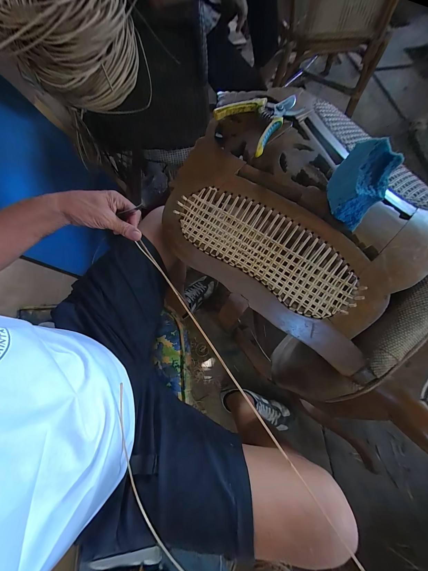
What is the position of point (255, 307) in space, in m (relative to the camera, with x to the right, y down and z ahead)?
(0.082, 0.043, 0.412)

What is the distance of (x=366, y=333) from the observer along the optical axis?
360 millimetres

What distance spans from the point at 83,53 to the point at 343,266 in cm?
63.1

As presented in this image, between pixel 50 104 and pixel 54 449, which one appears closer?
pixel 54 449

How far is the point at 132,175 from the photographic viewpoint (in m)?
1.028

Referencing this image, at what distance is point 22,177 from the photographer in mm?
854

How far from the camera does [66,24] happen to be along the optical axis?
342 mm

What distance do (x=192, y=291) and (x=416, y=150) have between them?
142.5 centimetres

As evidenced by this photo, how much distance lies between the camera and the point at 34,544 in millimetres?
203

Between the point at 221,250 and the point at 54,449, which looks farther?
the point at 221,250

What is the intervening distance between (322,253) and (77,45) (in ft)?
1.919

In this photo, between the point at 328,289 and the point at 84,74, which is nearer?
the point at 328,289

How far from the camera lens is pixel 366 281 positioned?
36.6 cm

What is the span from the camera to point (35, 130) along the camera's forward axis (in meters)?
0.809

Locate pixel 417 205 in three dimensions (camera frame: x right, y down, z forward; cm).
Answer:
(40.1, -15.8, 41.0)

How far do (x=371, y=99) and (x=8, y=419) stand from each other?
1775 mm

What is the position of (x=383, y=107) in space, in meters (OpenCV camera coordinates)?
(0.938, -0.986, 1.155)

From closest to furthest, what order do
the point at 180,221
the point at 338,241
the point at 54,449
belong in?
the point at 54,449
the point at 338,241
the point at 180,221

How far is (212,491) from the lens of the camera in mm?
310

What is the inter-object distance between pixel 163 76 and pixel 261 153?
26.81 inches

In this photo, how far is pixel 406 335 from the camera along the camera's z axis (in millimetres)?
343

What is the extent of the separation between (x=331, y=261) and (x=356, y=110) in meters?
1.364

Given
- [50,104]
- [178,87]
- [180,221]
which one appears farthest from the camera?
[50,104]
